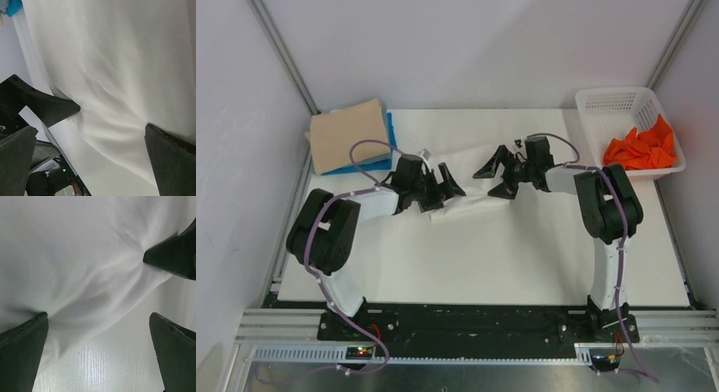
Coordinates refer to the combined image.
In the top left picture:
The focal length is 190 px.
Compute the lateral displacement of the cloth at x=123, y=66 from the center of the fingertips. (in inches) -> 0.9 in to the right
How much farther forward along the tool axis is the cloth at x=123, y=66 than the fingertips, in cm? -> 3.0 cm
